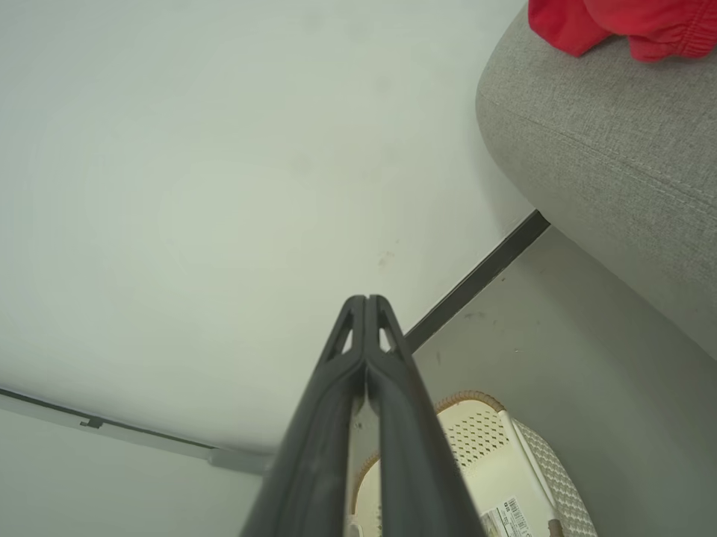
Input: Depth to the spot at pixel <181, 151>, please. Use centimeters.
Output: 53.7
Input: Taking the spot at pixel <697, 170> as the closer one, how much farther is the spot at pixel <32, 372>? Use centimeters.
Output: 55.2
Input: Can you tell how far the spot at pixel <170, 202> is from the camera? Use centimeters.
Output: 57.6
